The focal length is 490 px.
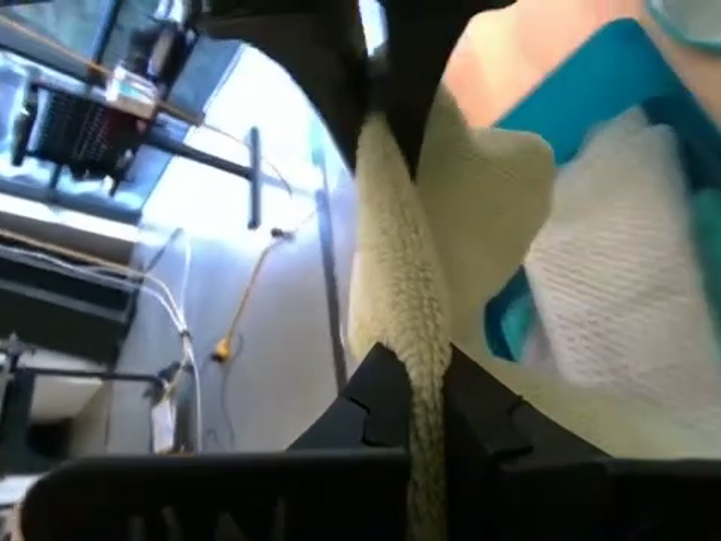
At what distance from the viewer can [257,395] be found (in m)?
2.443

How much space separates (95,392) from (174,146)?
2821 millimetres

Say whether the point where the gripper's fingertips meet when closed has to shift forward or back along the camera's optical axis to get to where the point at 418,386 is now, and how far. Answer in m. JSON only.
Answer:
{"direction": "back", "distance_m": 0.027}

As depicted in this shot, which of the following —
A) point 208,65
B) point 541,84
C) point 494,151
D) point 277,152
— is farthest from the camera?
point 208,65

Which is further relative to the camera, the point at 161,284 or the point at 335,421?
the point at 161,284

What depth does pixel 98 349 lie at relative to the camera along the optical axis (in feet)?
13.717

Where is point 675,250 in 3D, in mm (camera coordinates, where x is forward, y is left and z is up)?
(244, -163, 10)

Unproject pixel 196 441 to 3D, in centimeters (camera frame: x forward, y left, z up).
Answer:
(291.0, 97.7, -101.7)

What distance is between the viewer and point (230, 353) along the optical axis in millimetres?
2777

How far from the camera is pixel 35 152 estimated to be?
2127 millimetres

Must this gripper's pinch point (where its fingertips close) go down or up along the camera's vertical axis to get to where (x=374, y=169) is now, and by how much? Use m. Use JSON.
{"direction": "up", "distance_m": 0.047}

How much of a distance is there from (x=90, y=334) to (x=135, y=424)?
120.0cm

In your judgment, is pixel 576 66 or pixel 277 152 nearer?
pixel 576 66

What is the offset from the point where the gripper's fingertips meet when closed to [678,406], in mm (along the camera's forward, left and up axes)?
(111, -135, -44)

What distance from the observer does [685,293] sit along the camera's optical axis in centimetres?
23.4

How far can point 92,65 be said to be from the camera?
3.322 metres

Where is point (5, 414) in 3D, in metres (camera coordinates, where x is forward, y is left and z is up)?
(2.567, 1.848, -0.749)

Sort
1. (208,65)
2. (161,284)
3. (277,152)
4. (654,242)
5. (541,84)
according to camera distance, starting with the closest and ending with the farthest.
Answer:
(654,242), (541,84), (277,152), (208,65), (161,284)

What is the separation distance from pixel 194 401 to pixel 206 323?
0.489 m

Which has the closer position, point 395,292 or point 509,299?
point 395,292

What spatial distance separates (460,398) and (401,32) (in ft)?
0.308

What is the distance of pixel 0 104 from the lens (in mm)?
3520

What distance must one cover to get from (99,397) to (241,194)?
2474 mm

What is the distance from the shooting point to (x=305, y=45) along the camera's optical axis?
5.14 inches

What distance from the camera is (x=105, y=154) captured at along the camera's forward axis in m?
2.200

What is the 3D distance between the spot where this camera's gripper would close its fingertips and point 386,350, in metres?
0.020

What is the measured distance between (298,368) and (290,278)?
46.7 cm
